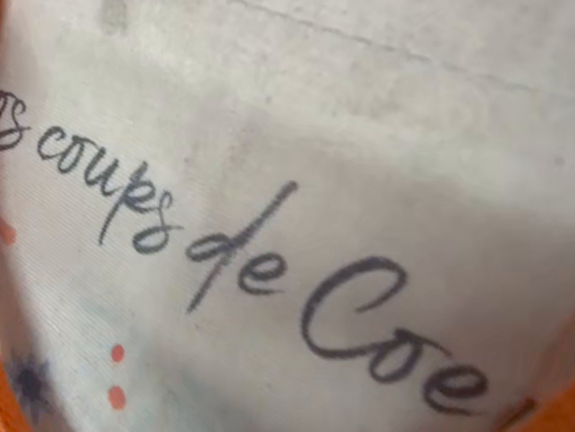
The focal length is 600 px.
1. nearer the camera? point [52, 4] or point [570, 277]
point [570, 277]
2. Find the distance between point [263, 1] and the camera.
approx. 0.128 m
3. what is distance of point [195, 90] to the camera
approx. 0.136 m
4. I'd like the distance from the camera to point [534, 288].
approx. 0.122 m
